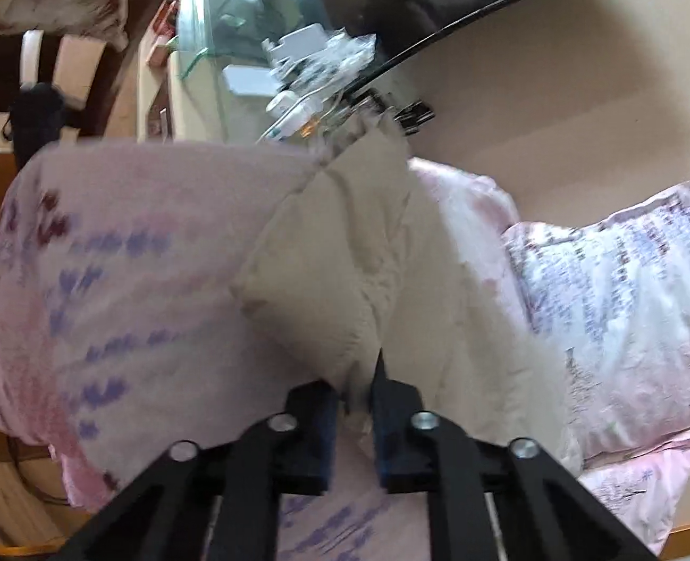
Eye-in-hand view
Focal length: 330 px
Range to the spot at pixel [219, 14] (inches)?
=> 18.3 in
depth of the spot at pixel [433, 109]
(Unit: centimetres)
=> 58.2 cm
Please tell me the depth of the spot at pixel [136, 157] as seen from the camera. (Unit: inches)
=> 3.7 in
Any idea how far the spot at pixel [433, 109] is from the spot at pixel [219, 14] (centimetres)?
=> 49.3 cm
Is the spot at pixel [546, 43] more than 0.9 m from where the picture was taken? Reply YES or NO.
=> NO
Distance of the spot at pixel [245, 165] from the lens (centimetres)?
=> 12.5 cm
